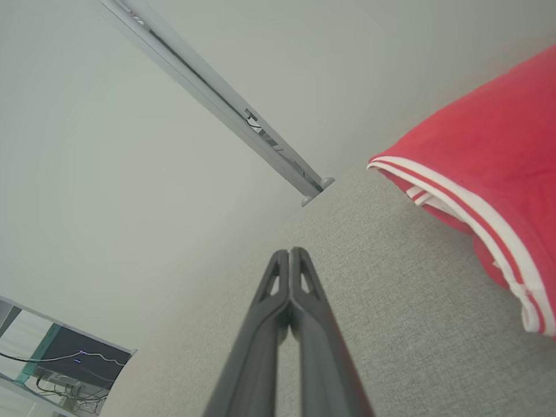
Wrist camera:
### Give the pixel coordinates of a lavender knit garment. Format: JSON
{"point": null}

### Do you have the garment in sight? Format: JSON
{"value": true}

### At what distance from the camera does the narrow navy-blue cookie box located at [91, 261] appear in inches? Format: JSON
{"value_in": null}

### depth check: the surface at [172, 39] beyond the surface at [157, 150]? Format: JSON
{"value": false}

